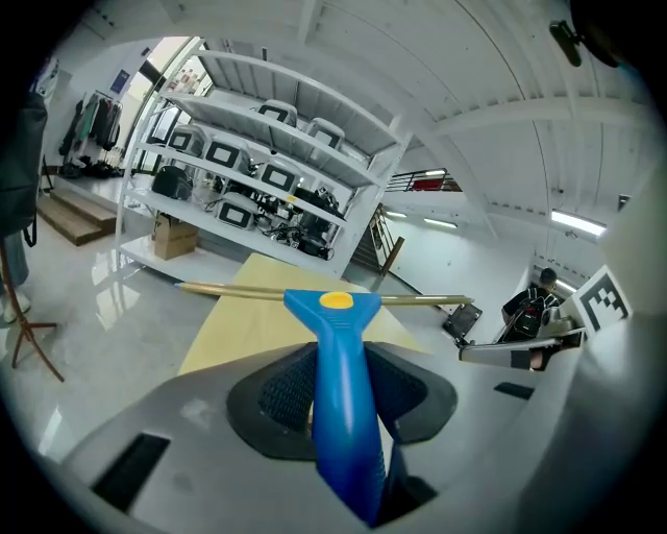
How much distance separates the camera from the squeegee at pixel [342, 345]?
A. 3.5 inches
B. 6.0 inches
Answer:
A
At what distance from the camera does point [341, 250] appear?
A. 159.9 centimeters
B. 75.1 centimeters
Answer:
A
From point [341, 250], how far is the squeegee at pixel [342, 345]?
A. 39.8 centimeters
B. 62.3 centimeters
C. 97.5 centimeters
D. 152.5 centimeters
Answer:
D
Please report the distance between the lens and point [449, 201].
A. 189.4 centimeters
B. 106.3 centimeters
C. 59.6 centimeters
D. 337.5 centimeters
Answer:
D
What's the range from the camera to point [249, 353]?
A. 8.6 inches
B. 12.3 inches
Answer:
A
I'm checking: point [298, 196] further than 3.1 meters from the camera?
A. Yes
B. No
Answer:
B
